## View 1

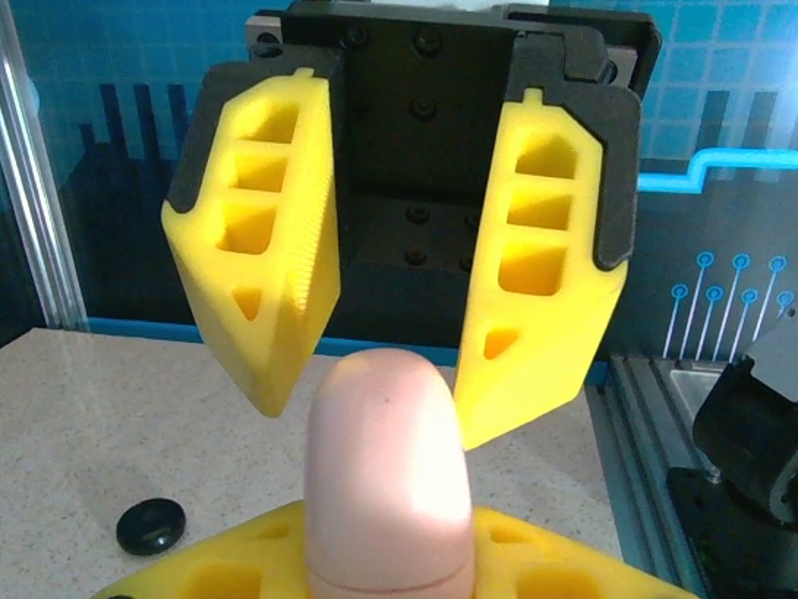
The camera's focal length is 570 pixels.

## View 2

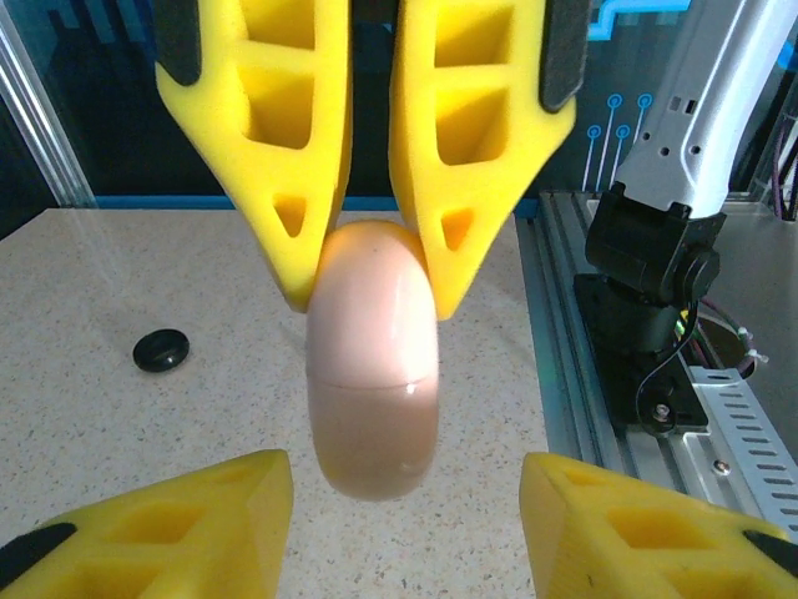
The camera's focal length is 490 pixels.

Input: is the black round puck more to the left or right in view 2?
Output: left
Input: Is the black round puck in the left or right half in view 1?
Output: left
